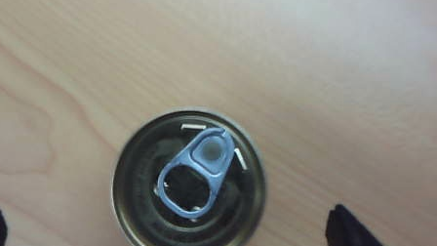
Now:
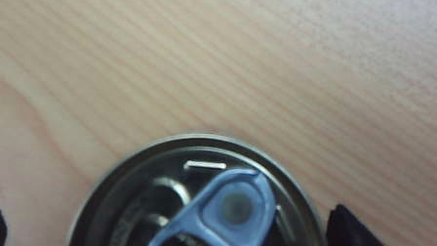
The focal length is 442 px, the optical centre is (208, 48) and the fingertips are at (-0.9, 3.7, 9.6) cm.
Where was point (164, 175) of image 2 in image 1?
[169, 133]
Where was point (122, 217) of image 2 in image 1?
[143, 155]
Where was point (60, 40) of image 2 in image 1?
[96, 59]
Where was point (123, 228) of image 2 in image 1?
[143, 161]
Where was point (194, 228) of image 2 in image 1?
[187, 162]
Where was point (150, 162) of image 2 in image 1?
[161, 126]
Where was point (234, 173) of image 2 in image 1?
[210, 130]
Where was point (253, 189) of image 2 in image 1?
[221, 140]
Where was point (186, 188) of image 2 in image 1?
[182, 141]
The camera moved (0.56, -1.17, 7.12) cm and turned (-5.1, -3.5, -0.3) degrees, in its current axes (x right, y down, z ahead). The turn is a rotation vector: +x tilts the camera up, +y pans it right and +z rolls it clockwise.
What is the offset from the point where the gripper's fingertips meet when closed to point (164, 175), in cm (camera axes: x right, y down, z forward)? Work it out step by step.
In image 1: (169, 133)
Lens distortion: small
With the camera's turn undone = (169, 133) rotated by (5.1, 3.5, 0.3) degrees = (196, 92)
Shift in y = 92 - 175 = -83 px
Pixels from centre = 92 - 48 = 44 px
Depth = (focal length · move down - pixels from centre · move ahead) / shift = (442 · (-1.17) - 44 · 7.12) / (-83) = (-517.14 - 313.28) / (-83) = -830.42 / (-83) = 10.0 cm
Right of the camera = (x - centre x) · depth / focal length = (164 - 208) · 10.0 / 442 = -1.0 cm
Down from the camera = (y - centre y) · depth / focal length = (175 - 48) · 10.0 / 442 = 2.9 cm
Offset = (right, down, depth) - fingertips = (-1.0, 2.9, 10.0) - (-0.9, 3.7, 9.6) = (-0.1, -0.8, 0.4) cm
Between the fingers? maybe
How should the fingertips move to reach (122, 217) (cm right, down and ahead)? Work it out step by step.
In image 1: (143, 155)
Lens distortion: small
With the camera's turn undone = (143, 155) rotated by (5.1, 3.5, 0.3) degrees = (171, 113)
Shift in y = 113 - 217 = -104 px
Pixels from centre = 113 - 48 = 65 px
Depth = (focal length · move down - pixels from centre · move ahead) / shift = (442 · (-1.17) - 65 · 7.12) / (-104) = (-517.14 - 462.8) / (-104) = -979.94 / (-104) = 9.4 cm
Right of the camera = (x - centre x) · depth / focal length = (122 - 208) · 9.4 / 442 = -1.8 cm
Down from the camera = (y - centre y) · depth / focal length = (217 - 48) · 9.4 / 442 = 3.6 cm
Offset = (right, down, depth) - fingertips = (-1.8, 3.6, 9.4) - (-0.9, 3.7, 9.6) = (-0.9, -0.1, -0.2) cm
Between the fingers? yes
